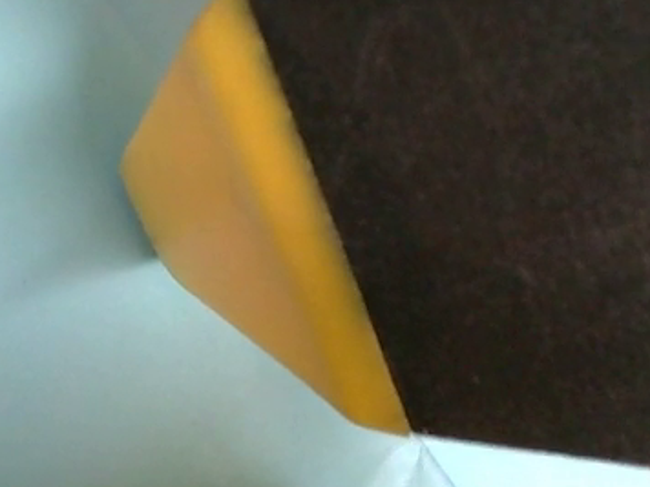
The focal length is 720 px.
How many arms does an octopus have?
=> Eight
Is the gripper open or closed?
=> That can't be told, as no gripper jaws are clearly visible.
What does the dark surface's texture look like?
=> Slightly mottled and grainy
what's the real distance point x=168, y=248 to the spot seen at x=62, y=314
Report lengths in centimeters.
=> The direct distance between point x=168, y=248 and the spot seen at x=62, y=314 works out to 1.6 cm.
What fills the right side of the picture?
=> It is a flat, dark brown surface with a straight slanted left edge.
